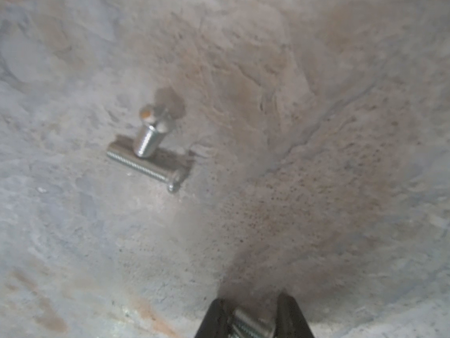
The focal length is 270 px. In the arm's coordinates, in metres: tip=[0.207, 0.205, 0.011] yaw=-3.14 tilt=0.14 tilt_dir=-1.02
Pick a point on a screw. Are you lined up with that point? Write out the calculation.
Screw: pixel (172, 176)
Spot straight below the gripper: (253, 306)
Gap right in the image ≈ -0.022 m
Gap up in the image ≈ 0.050 m
Image right, in the arm's axes = (cos(yaw), sin(yaw)) = (cos(-3.14), sin(-3.14)) = (-1.000, -0.002)
Image up, in the arm's axes = (-sin(yaw), cos(yaw)) = (0.002, -1.000)
Move = gap right * image right + gap up * image up = -0.022 * (-1.000, -0.002) + 0.050 * (0.002, -1.000) = (0.022, -0.050) m
Target = tip + move = (0.207, 0.205) + (0.022, -0.050) = (0.229, 0.155) m
Distance to move = sqrt(0.022^2 + (-0.050)^2) = 0.055 m
Lined up (within 0.02 m)? 0.055 >= 0.02, so no
